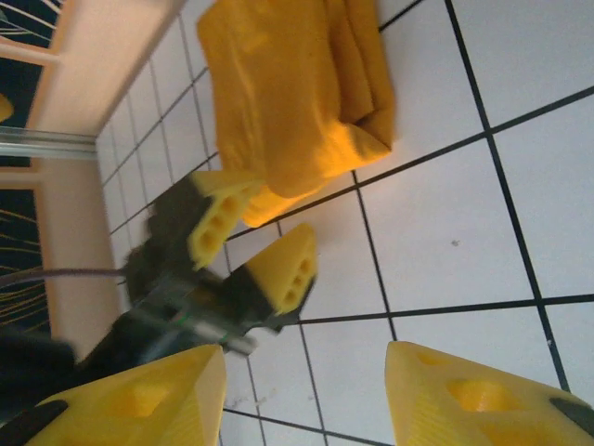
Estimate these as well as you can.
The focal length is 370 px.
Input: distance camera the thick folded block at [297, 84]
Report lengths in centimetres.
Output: 27 cm
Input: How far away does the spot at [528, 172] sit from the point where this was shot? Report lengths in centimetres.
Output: 20 cm
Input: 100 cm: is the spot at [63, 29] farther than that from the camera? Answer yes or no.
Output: No
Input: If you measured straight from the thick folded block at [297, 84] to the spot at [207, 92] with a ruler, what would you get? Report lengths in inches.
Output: 8 in
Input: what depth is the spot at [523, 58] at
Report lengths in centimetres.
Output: 20 cm
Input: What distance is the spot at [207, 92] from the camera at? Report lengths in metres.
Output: 0.43 m
